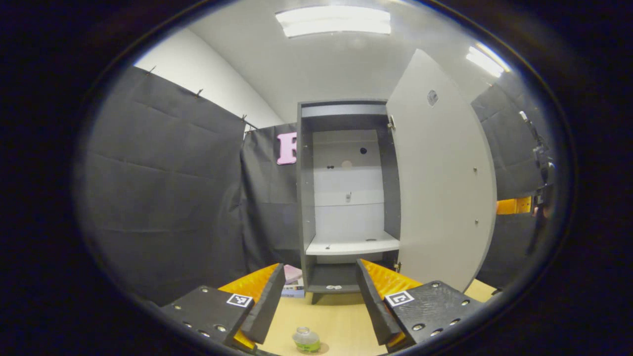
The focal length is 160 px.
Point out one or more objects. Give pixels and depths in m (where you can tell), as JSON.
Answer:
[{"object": "grey cabinet", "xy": [306, 197], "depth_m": 0.643}, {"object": "small clear bottle", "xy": [306, 340]}, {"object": "pink box", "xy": [293, 277], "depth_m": 0.761}]

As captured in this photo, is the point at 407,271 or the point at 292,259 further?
the point at 292,259

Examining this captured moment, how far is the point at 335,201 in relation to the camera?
78.5cm

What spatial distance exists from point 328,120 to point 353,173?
0.322 metres

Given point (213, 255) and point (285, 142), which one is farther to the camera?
point (285, 142)

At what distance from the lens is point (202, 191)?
2.966 feet

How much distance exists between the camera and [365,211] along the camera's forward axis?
2.482 feet

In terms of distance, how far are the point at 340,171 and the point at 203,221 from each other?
98.4 cm

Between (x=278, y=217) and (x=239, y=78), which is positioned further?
(x=239, y=78)

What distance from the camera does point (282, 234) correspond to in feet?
3.687

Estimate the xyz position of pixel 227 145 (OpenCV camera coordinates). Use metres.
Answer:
(-0.778, -0.352, 1.203)

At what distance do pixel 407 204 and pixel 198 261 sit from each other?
1249mm

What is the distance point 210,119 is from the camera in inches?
40.20

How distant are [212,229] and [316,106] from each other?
111.1cm

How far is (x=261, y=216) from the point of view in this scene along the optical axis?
1.175 metres

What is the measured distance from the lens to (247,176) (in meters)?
1.287

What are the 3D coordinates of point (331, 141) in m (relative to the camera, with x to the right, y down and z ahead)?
(0.082, -0.246, 0.832)

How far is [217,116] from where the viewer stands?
1099mm
